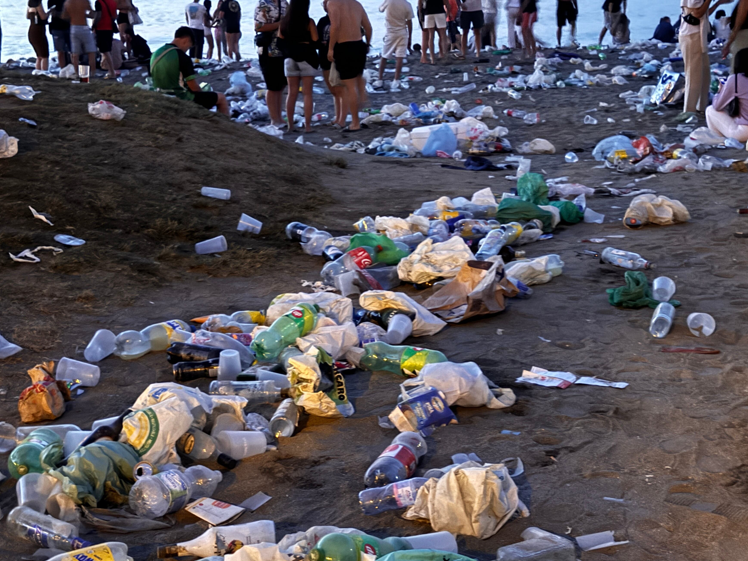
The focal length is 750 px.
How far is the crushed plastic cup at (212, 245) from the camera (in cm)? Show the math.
Edges: (196, 252), (226, 241)
Physical span ≈ 23.2 cm
Span in pixels = sqrt((226 - 196)^2 + (252 - 241)^2) = 32 px
Depth = focal length * physical span / span in pixels = 750 * 23.2 / 32 = 543.8 cm
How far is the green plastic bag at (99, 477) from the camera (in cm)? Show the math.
Edges: (48, 472), (132, 472)
Physical span ≈ 28.4 cm
Span in pixels = 132 - 48 = 84 px
Depth = focal length * physical span / span in pixels = 750 * 28.4 / 84 = 253.6 cm
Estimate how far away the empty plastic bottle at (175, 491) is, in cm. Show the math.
Edges: (128, 502), (222, 478)
Physical span ≈ 32.0 cm
Span in pixels = sqrt((222 - 128)^2 + (502 - 478)^2) = 97 px
Depth = focal length * physical span / span in pixels = 750 * 32.0 / 97 = 247.4 cm
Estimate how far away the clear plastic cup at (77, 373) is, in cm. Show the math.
Edges: (56, 366), (99, 378)
Physical span ≈ 21.0 cm
Span in pixels = sqrt((99 - 56)^2 + (378 - 366)^2) = 45 px
Depth = focal length * physical span / span in pixels = 750 * 21.0 / 45 = 350.0 cm
